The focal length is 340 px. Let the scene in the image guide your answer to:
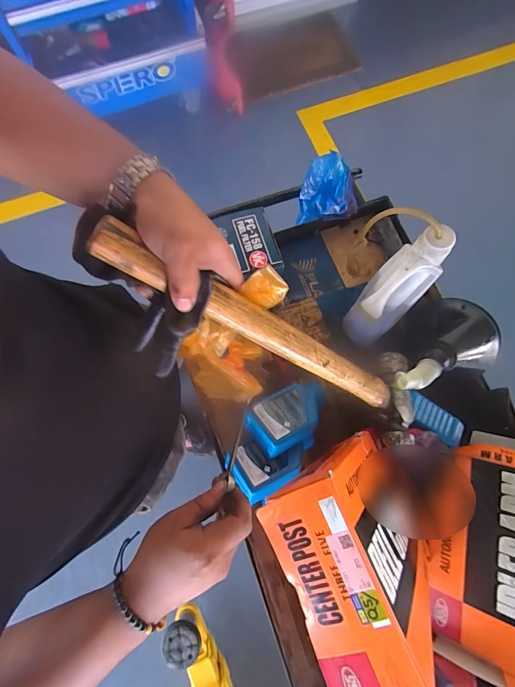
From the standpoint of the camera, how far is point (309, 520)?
34.9cm

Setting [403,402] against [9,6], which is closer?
[403,402]

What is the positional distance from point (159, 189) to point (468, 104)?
6.859ft

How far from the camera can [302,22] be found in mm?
1874

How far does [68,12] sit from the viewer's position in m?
1.073

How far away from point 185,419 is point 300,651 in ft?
2.725

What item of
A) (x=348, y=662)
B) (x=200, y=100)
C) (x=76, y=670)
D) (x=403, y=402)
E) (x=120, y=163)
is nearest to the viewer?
(x=120, y=163)

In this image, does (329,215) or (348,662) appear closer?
(348,662)

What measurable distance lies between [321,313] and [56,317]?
43.6 cm

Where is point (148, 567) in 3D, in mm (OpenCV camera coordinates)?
(-98, 198, 312)

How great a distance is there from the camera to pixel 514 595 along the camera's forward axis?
455mm

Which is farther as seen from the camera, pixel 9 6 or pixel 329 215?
pixel 9 6

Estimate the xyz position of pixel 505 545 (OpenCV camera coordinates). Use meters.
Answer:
(0.317, 0.258, 0.472)

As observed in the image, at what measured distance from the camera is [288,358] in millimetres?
341

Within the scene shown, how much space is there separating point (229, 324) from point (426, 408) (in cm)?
35.3

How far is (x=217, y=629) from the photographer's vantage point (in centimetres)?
125.4

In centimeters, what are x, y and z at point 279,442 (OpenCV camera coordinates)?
(2.9, 13.3, 47.6)

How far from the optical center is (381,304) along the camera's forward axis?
45.9cm

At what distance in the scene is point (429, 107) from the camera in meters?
1.675

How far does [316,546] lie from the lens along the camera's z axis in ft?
1.137

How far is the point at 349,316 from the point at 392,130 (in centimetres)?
165.8

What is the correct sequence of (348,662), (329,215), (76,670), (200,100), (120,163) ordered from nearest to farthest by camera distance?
(120,163) < (76,670) < (348,662) < (329,215) < (200,100)

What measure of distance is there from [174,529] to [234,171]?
1893mm
